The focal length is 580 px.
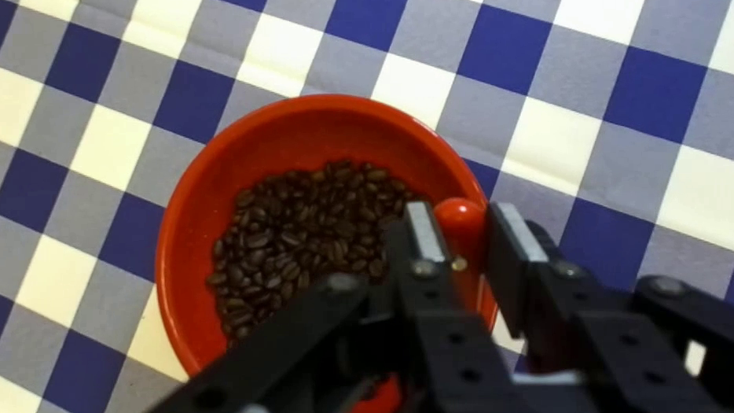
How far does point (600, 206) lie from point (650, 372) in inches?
8.96

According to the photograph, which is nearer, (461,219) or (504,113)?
(461,219)

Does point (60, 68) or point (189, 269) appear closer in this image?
point (189, 269)

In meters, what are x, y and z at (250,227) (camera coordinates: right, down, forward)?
(-0.062, 0.011, 0.304)

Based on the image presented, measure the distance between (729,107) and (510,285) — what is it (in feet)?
0.750

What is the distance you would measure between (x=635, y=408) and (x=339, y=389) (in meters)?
0.061

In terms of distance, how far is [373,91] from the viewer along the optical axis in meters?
0.327

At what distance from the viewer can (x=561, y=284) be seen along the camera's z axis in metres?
0.125

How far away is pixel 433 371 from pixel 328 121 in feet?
0.695

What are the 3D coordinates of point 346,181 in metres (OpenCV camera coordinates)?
(-0.011, -0.014, 0.311)

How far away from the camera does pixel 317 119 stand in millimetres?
288

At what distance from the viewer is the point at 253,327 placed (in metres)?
0.298

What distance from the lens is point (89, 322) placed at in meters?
0.339

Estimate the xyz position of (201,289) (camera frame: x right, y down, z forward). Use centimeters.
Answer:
(-8.5, 4.2, 29.6)

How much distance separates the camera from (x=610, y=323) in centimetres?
10.5

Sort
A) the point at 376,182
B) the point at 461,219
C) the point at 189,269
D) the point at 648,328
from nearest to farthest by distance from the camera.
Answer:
the point at 648,328
the point at 461,219
the point at 189,269
the point at 376,182

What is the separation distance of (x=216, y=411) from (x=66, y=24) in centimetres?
35.1

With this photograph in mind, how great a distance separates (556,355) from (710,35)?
0.265 m

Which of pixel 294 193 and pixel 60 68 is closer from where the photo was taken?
pixel 294 193

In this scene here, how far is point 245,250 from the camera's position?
11.94 inches

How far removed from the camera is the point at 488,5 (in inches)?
12.64

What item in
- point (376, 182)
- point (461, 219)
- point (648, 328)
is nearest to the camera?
point (648, 328)

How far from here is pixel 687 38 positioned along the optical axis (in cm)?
30.5
